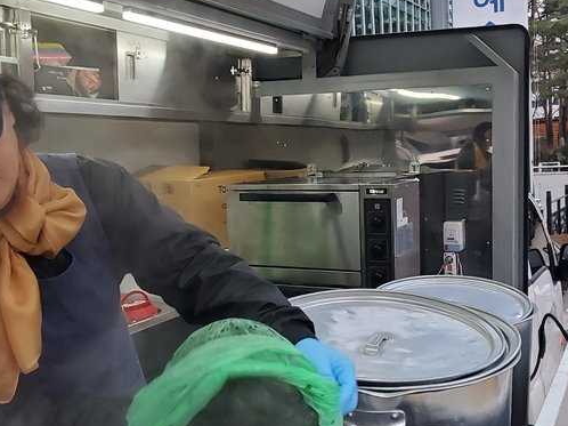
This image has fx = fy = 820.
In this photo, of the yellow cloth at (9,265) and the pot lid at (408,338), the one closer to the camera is the yellow cloth.
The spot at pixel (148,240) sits 1.71 m from the camera.
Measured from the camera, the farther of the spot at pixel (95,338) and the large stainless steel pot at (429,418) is the spot at pixel (95,338).
